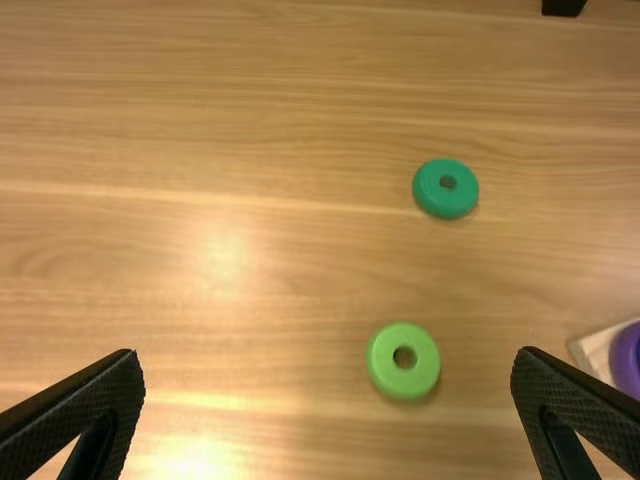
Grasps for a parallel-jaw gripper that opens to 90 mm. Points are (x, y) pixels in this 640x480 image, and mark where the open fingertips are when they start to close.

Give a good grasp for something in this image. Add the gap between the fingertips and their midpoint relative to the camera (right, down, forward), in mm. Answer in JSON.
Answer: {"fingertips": [[370, 321], [431, 408]], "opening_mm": 73, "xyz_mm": [55, 91, 283]}

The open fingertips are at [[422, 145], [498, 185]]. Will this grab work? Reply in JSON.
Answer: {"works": false, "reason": "slips"}

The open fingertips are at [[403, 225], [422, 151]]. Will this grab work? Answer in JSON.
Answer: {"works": false, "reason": "slips"}

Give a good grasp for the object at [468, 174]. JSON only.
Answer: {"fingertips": [[404, 172], [483, 214]]}

